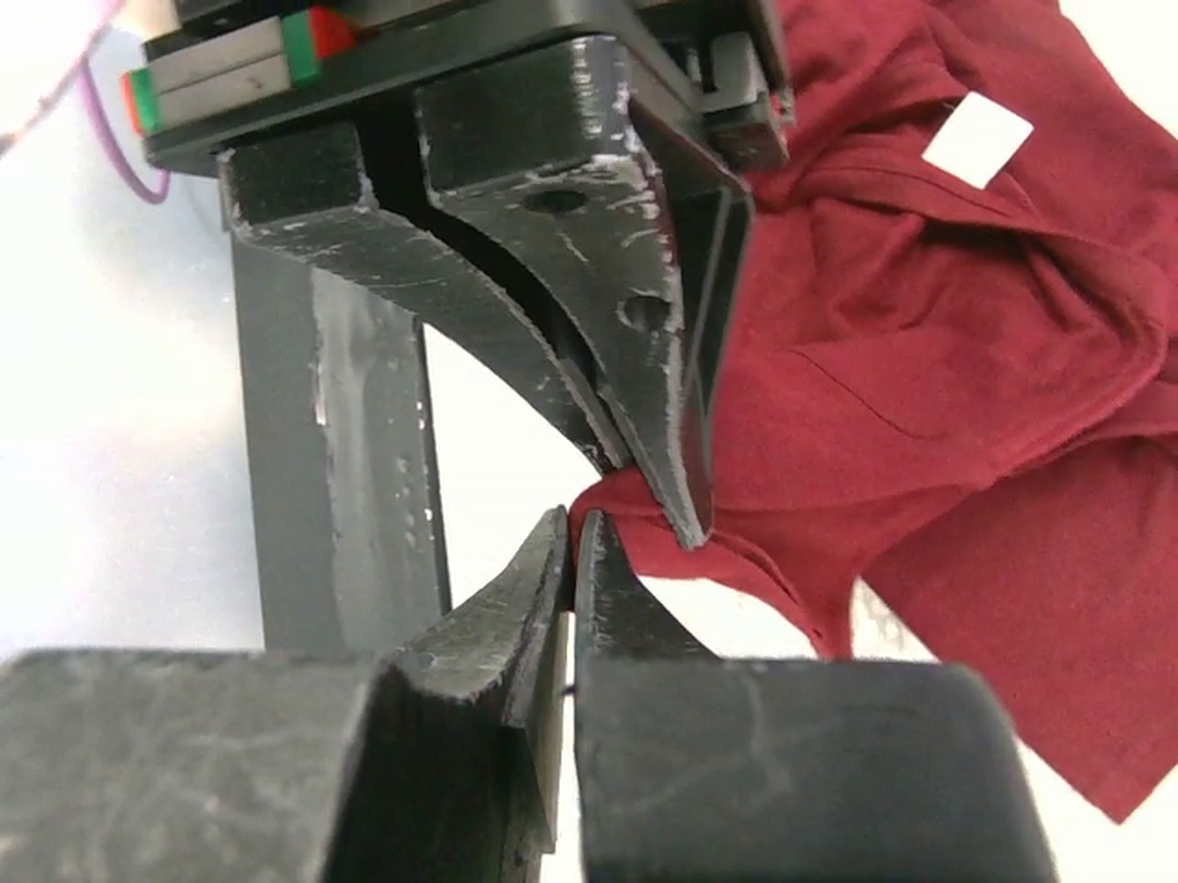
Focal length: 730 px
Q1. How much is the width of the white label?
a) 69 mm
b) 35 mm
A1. b

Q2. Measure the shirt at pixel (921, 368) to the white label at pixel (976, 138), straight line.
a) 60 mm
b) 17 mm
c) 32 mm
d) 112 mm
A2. d

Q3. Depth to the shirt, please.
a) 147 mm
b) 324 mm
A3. b

